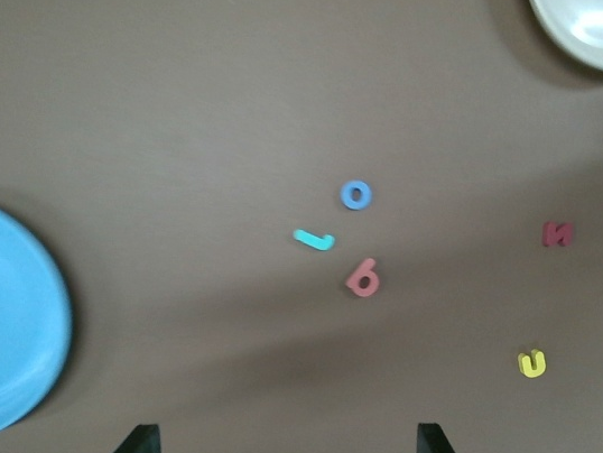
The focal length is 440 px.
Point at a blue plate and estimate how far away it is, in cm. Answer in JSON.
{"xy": [14, 314], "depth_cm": 34.6}
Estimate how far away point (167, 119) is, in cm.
34.8
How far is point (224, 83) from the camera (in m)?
0.351
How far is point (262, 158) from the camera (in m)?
0.362
